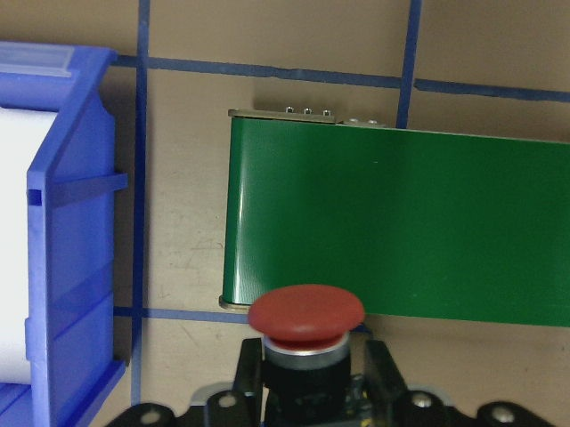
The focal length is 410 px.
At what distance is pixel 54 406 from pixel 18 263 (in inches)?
5.83

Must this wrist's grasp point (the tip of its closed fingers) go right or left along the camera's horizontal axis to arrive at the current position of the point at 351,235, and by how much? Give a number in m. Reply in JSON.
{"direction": "right", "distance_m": 0.039}

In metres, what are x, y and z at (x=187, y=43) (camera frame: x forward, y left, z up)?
(0.368, 0.089, 0.154)

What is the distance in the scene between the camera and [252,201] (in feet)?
1.060

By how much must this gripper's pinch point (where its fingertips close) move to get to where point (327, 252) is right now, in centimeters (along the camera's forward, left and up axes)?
(17.1, -2.0, 2.8)

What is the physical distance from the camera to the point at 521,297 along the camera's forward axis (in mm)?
340

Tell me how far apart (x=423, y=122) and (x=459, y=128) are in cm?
3.4

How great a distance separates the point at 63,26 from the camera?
1.198 feet

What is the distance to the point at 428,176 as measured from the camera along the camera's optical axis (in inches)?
12.69

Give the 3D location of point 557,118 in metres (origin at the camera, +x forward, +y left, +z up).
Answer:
(0.382, -0.250, 0.090)

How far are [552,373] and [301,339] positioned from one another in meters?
0.417

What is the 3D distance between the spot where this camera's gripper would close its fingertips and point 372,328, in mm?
275

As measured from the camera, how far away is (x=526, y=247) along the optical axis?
0.333 metres

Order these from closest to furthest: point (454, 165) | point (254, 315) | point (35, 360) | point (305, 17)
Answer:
point (254, 315), point (35, 360), point (454, 165), point (305, 17)

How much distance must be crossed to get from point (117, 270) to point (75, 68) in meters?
0.191

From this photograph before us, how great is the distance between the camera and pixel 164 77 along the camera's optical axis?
37.3cm

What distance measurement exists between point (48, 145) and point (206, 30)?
0.177 meters

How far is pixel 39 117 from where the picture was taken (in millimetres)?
349

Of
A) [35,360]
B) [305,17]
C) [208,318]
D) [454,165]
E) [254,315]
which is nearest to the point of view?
[254,315]

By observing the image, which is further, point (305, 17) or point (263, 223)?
point (305, 17)

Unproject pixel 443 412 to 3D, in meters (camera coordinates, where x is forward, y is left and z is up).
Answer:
(0.104, -0.039, -0.050)

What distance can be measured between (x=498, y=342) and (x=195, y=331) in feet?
1.013

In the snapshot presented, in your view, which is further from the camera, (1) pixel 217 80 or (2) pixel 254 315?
(1) pixel 217 80

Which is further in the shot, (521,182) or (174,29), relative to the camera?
(174,29)

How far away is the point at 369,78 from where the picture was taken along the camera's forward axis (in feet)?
1.228

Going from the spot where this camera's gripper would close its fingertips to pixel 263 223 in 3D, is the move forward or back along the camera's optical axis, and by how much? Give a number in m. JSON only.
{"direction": "forward", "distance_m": 0.166}

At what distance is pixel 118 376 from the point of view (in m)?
0.402
